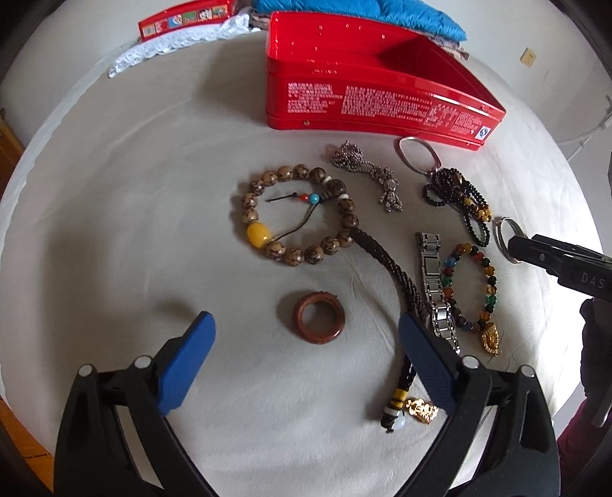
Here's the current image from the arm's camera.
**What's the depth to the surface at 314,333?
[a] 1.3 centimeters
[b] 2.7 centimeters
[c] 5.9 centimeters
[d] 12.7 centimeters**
d

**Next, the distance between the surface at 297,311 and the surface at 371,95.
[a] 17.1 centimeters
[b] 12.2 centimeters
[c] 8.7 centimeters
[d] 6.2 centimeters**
a

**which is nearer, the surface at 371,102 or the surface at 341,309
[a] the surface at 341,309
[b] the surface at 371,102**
a

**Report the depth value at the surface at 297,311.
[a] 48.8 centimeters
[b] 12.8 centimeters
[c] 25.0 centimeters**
b

